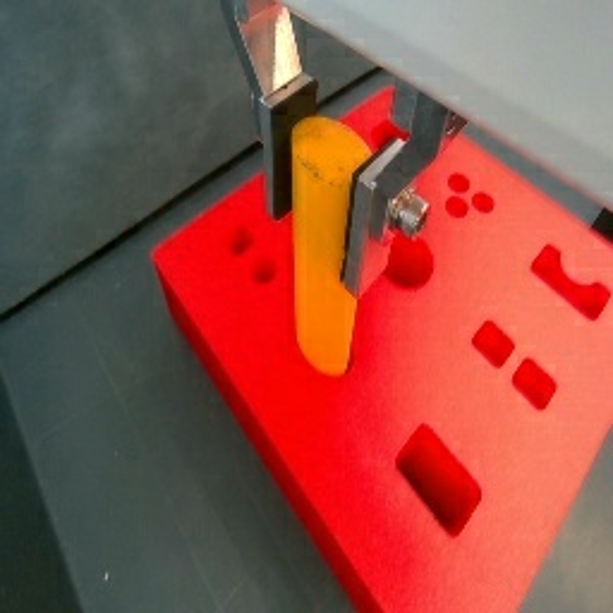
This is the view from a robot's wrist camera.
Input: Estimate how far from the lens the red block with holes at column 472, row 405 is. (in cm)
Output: ~19.0 cm
